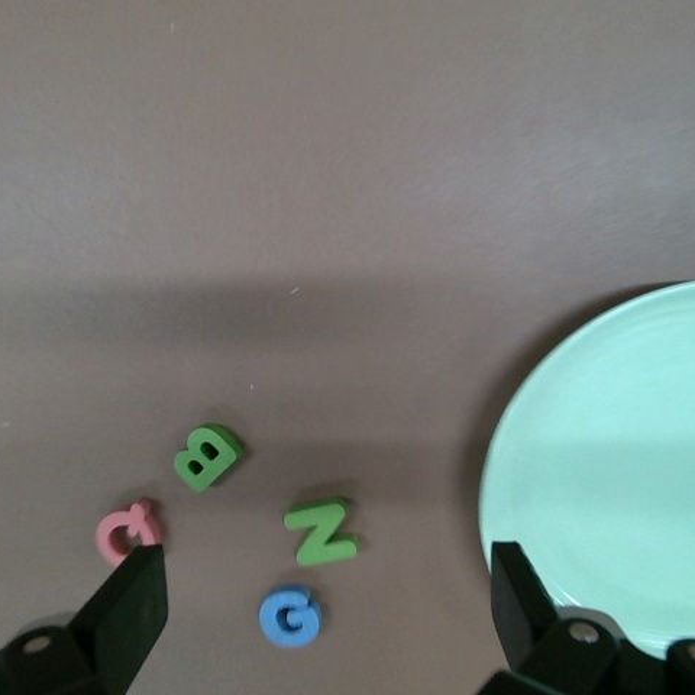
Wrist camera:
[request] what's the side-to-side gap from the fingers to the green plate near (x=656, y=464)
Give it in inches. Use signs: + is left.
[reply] -5.8
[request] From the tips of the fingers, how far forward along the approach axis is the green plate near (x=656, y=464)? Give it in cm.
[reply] 9.4
